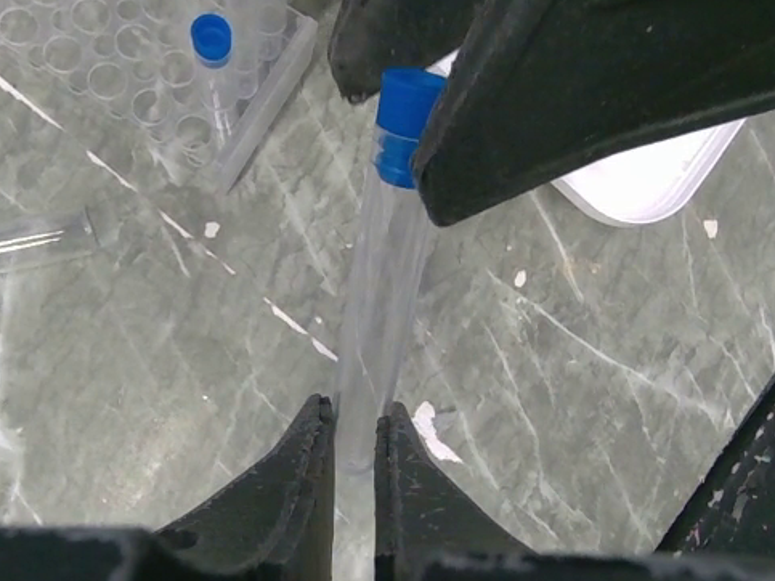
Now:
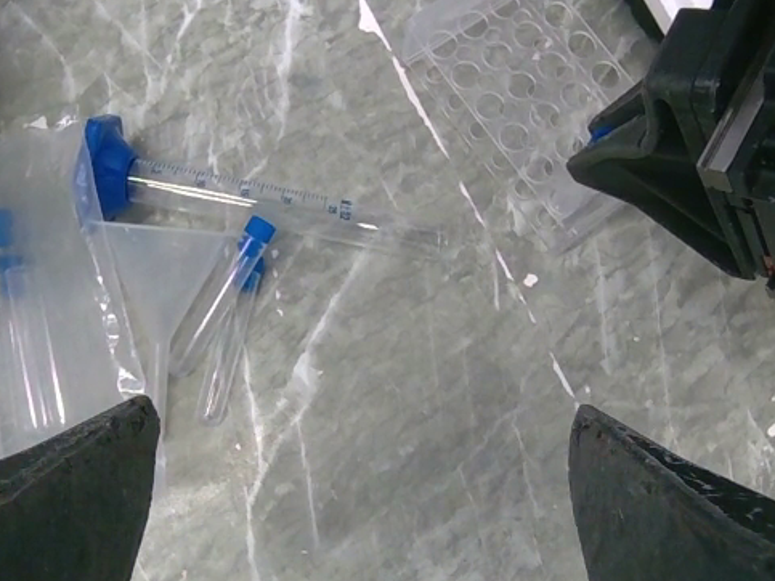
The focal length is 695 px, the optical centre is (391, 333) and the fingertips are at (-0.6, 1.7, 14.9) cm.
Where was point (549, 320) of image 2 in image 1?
[249, 264]
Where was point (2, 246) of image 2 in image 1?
out of view
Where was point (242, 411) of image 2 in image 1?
out of view
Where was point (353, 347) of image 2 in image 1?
[45, 386]
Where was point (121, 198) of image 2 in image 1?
out of view
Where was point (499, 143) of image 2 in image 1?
[95, 94]
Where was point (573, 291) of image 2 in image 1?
[262, 222]
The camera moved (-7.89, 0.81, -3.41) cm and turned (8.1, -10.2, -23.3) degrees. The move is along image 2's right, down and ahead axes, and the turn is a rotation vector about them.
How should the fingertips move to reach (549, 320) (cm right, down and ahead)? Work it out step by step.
Same point in image 1: (249, 264)
Lens distortion: small
With the camera's turn undone = (249, 264) rotated by (-8.1, 10.2, 23.3) degrees = (390, 336)
Disparity in x = 390 - 549 = -159 px
Pixels from centre = 390 - 391 = -1 px
Depth = (focal length · move right - pixels from centre · move ahead) / disparity = (695 · (-7.89) - (-1) · (-3.41)) / (-159) = (-5483.55 - 3.41) / (-159) = -5486.96 / (-159) = 34.5 cm
Right of the camera = (x - centre x) · depth / focal length = (549 - 391) · 34.5 / 695 = 7.8 cm
Down from the camera = (y - centre y) · depth / focal length = (320 - 333) · 34.5 / 695 = -0.6 cm
Offset = (right, down, depth) - fingertips = (7.8, -0.6, 34.5) - (-0.6, 1.7, 14.9) = (8.4, -2.3, 19.6) cm
Between the fingers? no
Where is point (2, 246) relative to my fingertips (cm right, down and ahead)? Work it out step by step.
Same point in image 1: out of view, so can't triangulate
Depth ≈ 32.6 cm
Right of the camera ≈ -18.4 cm
Down from the camera ≈ -4.1 cm
Offset = (right, down, depth) - fingertips = (-18.4, -4.1, 32.6) - (-0.6, 1.7, 14.9) = (-17.8, -5.8, 17.7) cm
Between the fingers? no
